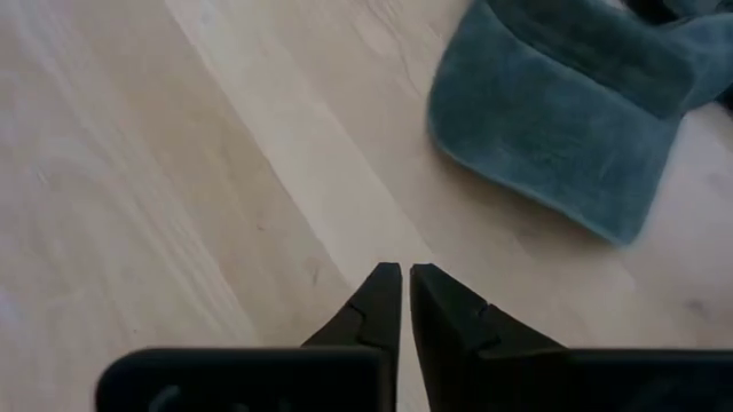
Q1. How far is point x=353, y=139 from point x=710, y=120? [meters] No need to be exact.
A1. about 0.27 m

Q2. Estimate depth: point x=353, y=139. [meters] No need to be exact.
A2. about 0.22 m

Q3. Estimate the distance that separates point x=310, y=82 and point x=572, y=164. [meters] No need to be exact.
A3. about 0.15 m

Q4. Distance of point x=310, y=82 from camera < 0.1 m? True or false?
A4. false

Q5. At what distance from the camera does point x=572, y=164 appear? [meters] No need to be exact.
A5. about 0.19 m

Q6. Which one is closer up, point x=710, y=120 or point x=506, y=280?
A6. point x=506, y=280

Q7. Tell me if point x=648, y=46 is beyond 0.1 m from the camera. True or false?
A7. true

